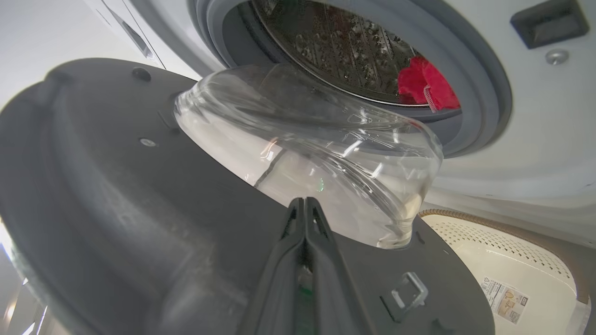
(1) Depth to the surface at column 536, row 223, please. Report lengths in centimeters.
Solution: about 30.2 cm
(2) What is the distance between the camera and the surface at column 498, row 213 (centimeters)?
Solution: about 36.1 cm
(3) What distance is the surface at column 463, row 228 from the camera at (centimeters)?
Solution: about 46.0 cm
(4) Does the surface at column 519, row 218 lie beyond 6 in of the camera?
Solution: yes
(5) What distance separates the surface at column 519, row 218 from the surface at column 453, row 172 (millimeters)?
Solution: about 115 mm
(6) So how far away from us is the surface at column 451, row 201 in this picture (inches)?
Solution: about 17.0 in
